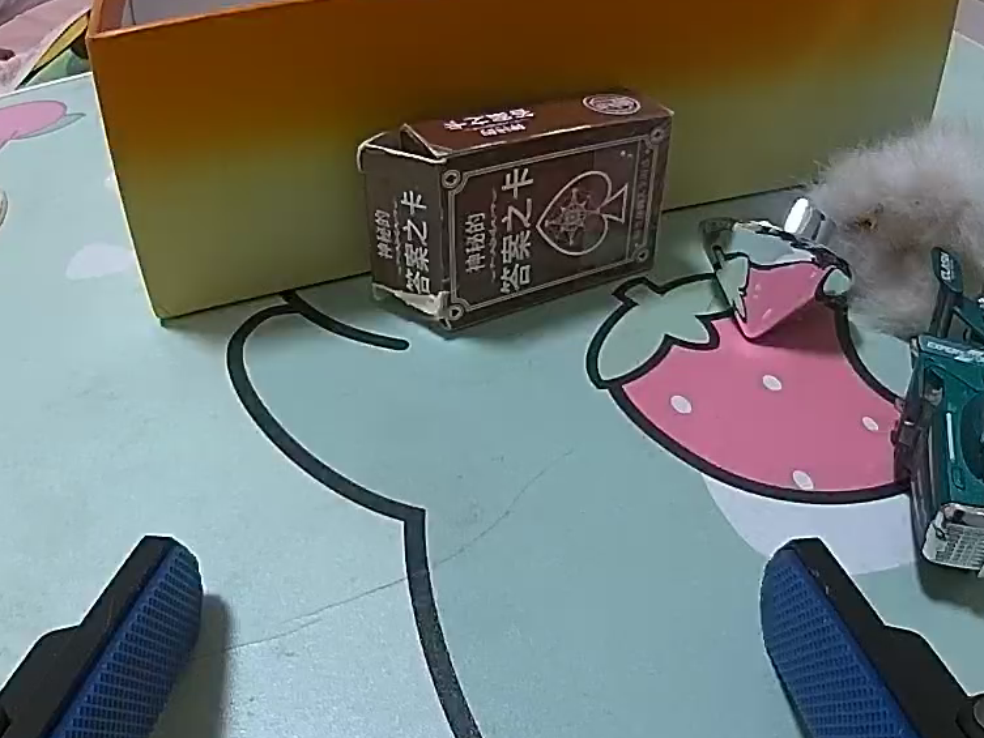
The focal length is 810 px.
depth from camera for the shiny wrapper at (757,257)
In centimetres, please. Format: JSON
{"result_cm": 16.3}

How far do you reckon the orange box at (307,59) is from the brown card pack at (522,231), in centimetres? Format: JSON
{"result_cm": 5.4}

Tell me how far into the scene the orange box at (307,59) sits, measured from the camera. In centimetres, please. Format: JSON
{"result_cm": 14.0}

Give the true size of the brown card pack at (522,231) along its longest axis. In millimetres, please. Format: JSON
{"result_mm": 63}

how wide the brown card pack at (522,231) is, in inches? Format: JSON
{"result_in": 1.6}

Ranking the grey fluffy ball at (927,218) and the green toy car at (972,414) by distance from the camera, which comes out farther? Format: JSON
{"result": "grey fluffy ball"}

